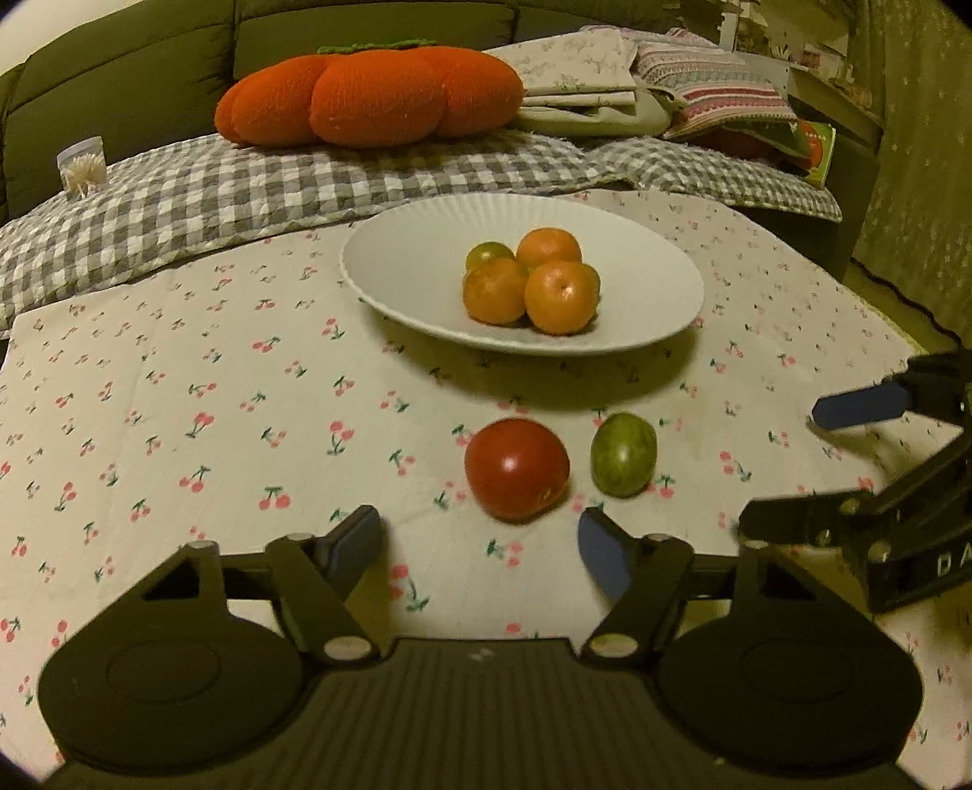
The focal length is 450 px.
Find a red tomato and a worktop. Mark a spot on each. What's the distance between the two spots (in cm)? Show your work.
Red tomato: at (517, 468), depth ≈ 15.0 cm
Worktop: at (183, 395), depth ≈ 20.7 cm
Gap across the image ≈ 17.5 cm
Depth gap = 20.7 - 15.0 = 5.7 cm
Total distance = √(gap across the image² + depth gap²) = √(17.5² + 5.7²) = 18.4 cm
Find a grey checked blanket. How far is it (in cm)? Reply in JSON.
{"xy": [256, 189], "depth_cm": 33.3}
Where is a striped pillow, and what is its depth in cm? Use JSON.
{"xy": [723, 92], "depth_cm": 52.7}
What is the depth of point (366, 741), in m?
0.042
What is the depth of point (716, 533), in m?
0.158
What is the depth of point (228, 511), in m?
0.160
